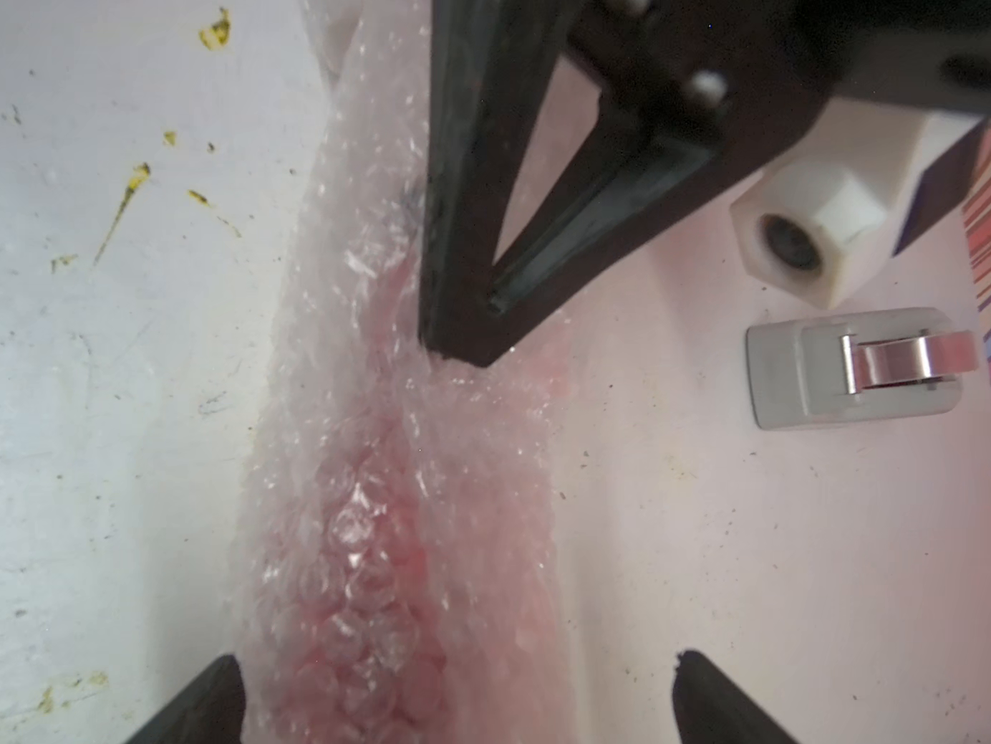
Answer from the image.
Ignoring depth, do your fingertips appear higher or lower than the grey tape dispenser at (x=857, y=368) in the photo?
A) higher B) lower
B)
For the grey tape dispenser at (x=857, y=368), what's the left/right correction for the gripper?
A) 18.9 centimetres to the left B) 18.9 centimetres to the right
B)
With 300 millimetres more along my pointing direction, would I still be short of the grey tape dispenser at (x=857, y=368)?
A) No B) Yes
A)
